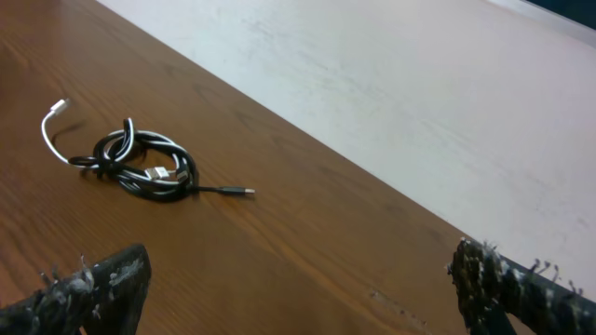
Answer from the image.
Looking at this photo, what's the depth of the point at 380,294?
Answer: Around 35.2 centimetres.
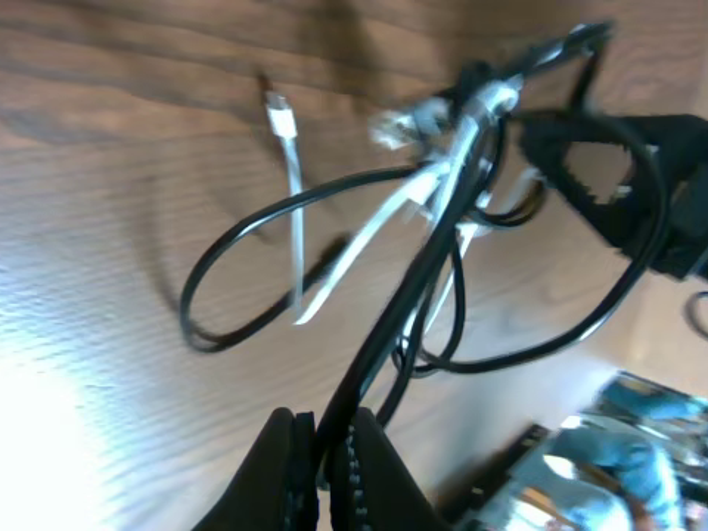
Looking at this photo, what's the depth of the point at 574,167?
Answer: Around 25.5 centimetres.
